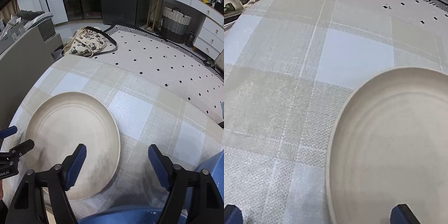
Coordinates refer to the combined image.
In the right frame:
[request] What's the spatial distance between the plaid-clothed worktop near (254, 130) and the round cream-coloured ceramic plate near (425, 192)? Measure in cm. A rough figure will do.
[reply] Somewhere around 14 cm.
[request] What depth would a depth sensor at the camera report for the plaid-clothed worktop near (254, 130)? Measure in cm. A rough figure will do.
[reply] It's 15 cm away.
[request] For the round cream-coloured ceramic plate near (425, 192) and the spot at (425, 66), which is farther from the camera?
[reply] The spot at (425, 66) lies farther out.
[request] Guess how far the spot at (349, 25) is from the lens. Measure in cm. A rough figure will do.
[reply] It's about 24 cm away.
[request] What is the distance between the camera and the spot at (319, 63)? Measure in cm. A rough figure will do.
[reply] I'd estimate 20 cm.
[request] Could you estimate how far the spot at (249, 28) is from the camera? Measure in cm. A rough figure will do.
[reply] 21 cm.
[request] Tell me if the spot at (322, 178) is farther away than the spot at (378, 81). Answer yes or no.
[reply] no
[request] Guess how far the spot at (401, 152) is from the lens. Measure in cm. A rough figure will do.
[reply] Roughly 17 cm.
